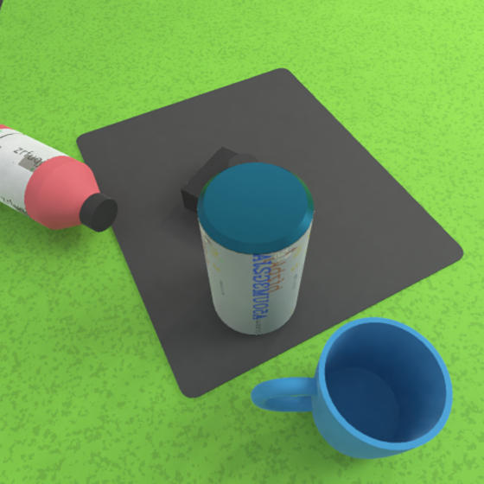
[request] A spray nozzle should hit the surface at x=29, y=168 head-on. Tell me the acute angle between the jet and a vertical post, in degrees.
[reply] 14
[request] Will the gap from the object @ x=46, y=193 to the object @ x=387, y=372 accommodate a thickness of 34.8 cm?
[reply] no
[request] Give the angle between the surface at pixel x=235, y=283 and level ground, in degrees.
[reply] 90
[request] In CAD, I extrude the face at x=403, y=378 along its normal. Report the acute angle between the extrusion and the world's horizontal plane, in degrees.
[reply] 5
